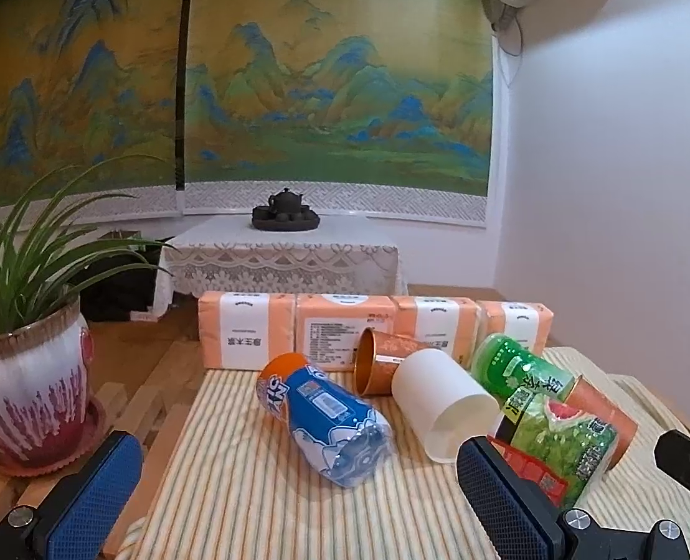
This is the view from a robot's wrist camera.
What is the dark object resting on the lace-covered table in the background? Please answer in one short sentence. It is a dark teapot set on a tray.
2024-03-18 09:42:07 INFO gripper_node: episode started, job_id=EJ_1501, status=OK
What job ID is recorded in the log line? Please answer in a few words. EJ_1501
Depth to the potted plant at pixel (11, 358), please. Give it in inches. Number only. 7.8
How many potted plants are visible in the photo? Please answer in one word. One
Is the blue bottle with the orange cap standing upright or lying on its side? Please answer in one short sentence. The bottle is lying on its side.
